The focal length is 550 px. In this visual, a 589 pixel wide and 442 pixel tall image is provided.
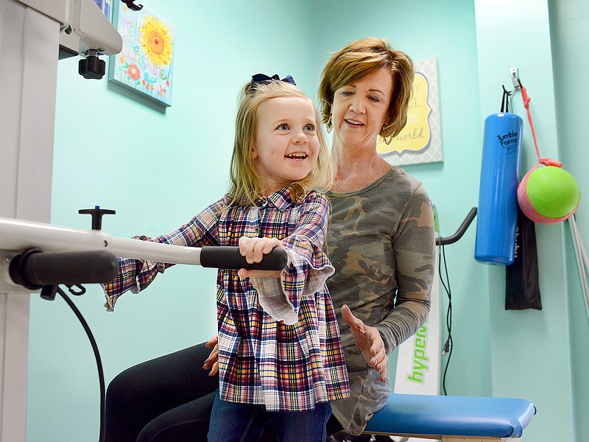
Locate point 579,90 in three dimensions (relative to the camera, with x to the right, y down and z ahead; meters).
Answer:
(1.34, -0.61, 2.61)

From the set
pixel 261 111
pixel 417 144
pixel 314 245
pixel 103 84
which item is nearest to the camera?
pixel 314 245

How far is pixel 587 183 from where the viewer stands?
2.54m

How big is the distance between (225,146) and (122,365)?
42.6 inches

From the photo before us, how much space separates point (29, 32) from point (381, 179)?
0.97m

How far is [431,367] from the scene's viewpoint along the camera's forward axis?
2.45m

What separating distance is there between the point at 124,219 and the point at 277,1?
1736 mm

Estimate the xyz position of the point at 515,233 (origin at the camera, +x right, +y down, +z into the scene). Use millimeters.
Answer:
(931, 54, 2340)

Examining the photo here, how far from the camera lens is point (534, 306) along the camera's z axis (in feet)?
7.79

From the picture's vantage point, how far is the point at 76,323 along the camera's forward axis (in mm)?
1740

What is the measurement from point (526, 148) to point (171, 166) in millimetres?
1557

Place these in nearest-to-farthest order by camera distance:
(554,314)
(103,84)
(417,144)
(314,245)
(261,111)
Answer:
(314,245) < (261,111) < (103,84) < (554,314) < (417,144)

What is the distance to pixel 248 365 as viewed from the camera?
108 centimetres

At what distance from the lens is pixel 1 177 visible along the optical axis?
604mm

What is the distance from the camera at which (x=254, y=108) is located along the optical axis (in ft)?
4.04

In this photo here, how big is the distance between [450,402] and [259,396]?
0.54 metres

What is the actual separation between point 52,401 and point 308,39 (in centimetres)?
254

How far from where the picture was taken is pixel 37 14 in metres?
0.66

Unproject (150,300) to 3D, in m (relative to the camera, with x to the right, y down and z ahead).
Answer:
(-0.53, 0.30, 2.05)

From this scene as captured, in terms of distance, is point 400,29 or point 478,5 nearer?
point 478,5

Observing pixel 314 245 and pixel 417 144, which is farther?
pixel 417 144

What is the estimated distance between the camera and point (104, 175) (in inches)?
73.7

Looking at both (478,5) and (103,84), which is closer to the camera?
(103,84)
